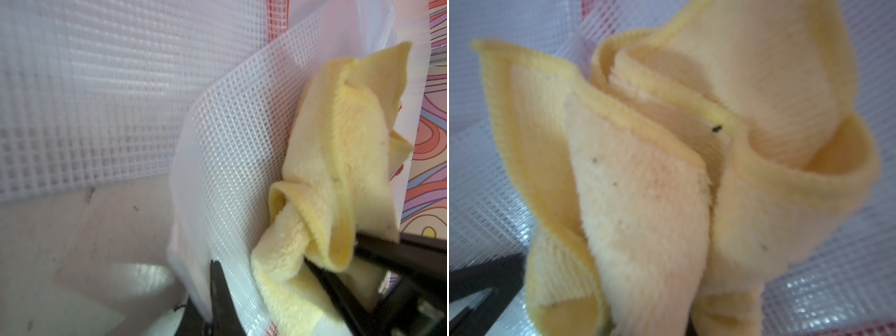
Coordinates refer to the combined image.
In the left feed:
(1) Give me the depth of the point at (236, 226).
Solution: ~4.1 in
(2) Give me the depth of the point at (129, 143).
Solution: ~2.5 in
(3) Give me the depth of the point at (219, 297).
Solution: ~2.8 in
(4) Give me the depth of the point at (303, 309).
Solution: ~4.7 in
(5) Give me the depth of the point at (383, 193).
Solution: ~4.2 in
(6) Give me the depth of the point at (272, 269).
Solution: ~4.0 in
